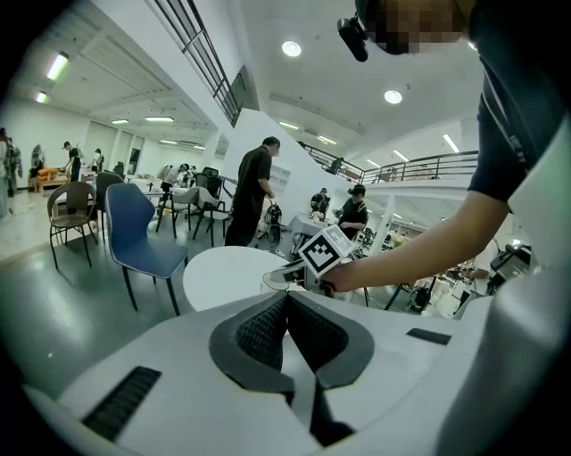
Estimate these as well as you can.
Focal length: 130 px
The 3D distance between the point at (324, 134) and the point at (266, 248) comes to 8.84m.
A string stretched from the point at (380, 150) to the point at (289, 142) would measure 6.20m.
The point at (289, 142) has a depth from the camera of 4.61m.
From where the picture was taken, the point at (183, 220) is about 2.65m away.
The real-world distance between the point at (183, 220) and the point at (377, 164) is approximately 11.53m.
Along the depth axis, the point at (377, 164) lies beyond the point at (390, 175) by 2.87m.
